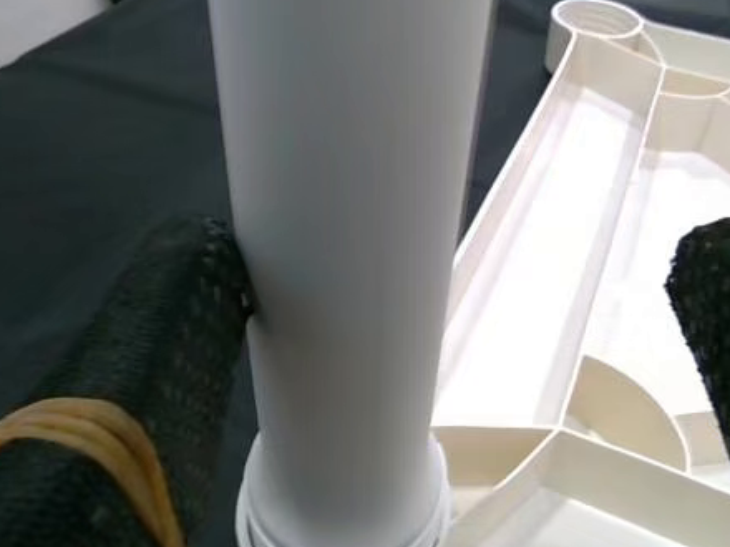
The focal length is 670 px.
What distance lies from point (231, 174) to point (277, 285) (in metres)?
0.016

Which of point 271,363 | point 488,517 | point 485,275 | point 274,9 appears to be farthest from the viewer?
point 485,275

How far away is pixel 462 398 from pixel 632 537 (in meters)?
0.069

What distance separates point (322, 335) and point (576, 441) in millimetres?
135

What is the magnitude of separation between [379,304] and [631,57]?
0.344 meters

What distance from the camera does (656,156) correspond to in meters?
0.349

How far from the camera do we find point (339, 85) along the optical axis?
7.4 centimetres

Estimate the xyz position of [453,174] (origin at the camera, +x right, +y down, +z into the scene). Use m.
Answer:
(0.013, -0.014, 0.094)

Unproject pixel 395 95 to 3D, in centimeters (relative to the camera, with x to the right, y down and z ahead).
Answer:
(0.4, -2.1, 7.5)

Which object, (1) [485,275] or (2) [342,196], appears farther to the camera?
(1) [485,275]

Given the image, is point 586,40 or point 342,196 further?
point 586,40

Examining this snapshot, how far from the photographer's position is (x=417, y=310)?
100mm

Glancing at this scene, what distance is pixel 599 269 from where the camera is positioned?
0.290 m

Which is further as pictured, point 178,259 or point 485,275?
point 485,275

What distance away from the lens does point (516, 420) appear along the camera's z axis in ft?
0.769

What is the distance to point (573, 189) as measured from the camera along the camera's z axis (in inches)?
13.03

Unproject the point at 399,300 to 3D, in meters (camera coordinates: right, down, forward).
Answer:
(0.005, 0.004, 0.095)

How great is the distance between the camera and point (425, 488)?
0.408ft

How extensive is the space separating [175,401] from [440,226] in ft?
0.146

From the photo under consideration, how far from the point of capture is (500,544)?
20.4cm

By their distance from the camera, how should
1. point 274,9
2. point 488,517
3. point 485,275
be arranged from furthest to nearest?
point 485,275 > point 488,517 > point 274,9

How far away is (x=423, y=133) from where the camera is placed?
81 mm

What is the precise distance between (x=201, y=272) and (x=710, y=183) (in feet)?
1.060
